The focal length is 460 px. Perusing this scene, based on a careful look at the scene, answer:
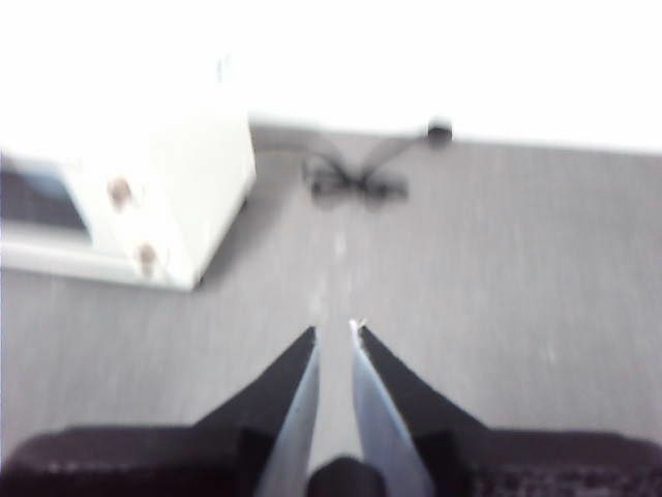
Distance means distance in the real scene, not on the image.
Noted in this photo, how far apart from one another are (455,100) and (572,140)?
18.5cm

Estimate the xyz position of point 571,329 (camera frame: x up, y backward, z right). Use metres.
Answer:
(-0.083, -0.467, 0.231)

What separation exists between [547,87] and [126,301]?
0.610 meters

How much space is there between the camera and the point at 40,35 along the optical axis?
0.500 m

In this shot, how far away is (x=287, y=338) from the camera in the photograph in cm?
47.1

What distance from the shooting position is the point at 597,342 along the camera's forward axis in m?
0.456

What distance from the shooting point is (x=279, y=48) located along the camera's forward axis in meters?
0.698

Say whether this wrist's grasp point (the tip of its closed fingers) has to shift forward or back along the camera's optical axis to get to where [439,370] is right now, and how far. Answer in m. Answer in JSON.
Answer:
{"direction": "forward", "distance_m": 0.305}

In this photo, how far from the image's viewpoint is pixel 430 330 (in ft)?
1.548

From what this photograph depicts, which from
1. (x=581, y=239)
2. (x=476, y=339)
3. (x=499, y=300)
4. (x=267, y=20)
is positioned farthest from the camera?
(x=267, y=20)

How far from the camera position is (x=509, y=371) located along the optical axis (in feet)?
1.431

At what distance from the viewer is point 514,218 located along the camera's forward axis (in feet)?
1.941

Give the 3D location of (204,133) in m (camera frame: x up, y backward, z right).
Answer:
(0.113, -0.465, -0.134)

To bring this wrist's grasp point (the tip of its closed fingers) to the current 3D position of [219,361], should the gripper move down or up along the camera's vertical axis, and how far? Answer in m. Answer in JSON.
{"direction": "down", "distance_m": 0.085}

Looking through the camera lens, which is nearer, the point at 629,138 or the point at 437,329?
the point at 437,329

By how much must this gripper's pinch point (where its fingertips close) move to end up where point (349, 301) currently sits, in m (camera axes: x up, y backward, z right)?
(-0.033, -0.369, 0.011)

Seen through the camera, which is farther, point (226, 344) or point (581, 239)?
point (581, 239)

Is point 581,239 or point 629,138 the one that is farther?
point 629,138

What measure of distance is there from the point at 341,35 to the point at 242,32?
0.151m

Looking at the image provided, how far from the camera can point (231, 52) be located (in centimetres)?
50.4

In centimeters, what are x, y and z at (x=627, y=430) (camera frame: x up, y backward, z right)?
(-15.4, -39.3, 24.2)

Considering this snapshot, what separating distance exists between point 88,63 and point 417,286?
1.306 ft

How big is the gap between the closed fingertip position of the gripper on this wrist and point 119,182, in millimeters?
327

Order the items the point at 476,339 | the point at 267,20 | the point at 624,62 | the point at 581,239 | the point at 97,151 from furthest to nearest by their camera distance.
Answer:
1. the point at 267,20
2. the point at 624,62
3. the point at 581,239
4. the point at 476,339
5. the point at 97,151

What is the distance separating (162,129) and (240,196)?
0.188 metres

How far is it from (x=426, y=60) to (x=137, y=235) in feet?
1.512

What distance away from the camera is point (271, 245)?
568 mm
